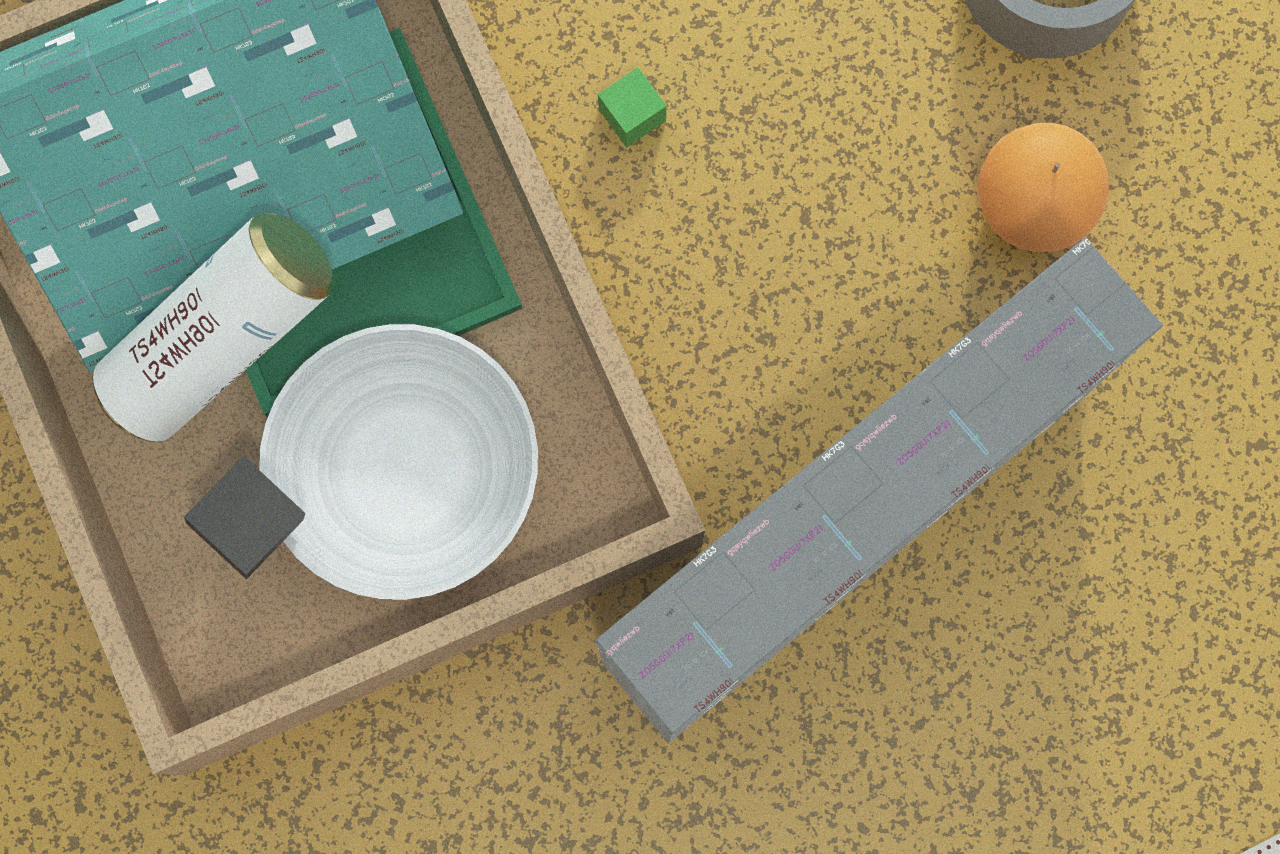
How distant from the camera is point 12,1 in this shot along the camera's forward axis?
1.199 metres

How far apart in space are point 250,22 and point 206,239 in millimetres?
118

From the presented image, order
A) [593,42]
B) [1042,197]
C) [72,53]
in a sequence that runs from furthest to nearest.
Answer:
[593,42] → [1042,197] → [72,53]

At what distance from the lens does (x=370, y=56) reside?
1.070m

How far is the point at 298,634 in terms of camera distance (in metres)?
1.135

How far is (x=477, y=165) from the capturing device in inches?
46.41

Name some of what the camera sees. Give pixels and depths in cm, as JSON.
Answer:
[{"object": "cube", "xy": [244, 517], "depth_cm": 106.2}, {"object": "can", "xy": [213, 327], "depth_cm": 104.6}]

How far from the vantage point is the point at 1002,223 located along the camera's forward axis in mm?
1132

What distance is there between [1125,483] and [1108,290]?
0.668 feet

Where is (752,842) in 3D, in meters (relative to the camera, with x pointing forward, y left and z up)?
(1.119, -0.059, -0.219)

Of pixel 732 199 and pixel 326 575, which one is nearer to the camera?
pixel 326 575

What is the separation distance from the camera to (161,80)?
1.047 metres

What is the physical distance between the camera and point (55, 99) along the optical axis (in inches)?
40.83

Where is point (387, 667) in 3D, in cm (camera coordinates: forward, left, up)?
(106.0, 12.6, -12.0)

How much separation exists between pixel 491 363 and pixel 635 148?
156mm

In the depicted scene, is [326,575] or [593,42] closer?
[326,575]

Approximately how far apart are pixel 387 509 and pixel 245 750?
0.486 ft

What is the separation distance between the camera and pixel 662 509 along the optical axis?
3.630ft
